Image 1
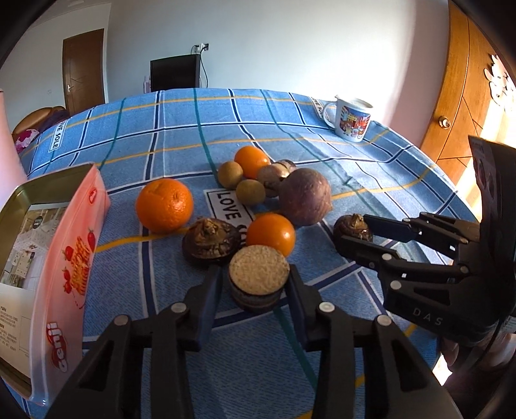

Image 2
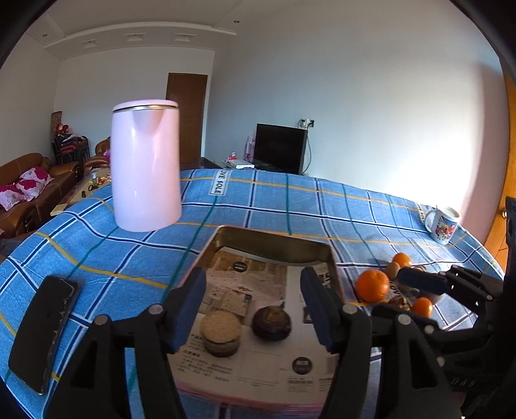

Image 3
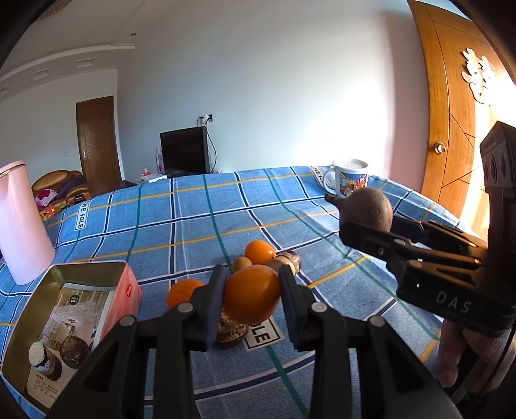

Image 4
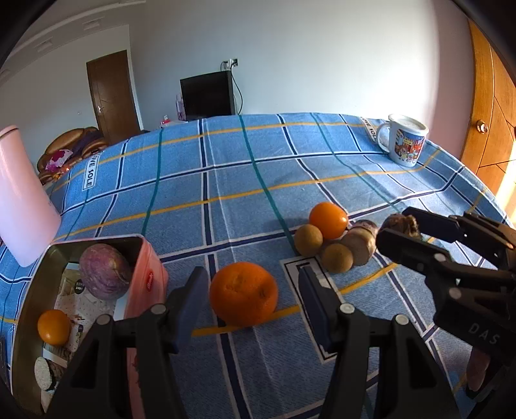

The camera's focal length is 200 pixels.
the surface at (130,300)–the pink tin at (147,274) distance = 1 in
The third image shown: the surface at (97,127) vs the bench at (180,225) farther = The surface at (97,127)
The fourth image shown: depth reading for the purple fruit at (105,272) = 5 in
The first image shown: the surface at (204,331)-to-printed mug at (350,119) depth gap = 11 in
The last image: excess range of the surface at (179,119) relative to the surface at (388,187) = 72 in
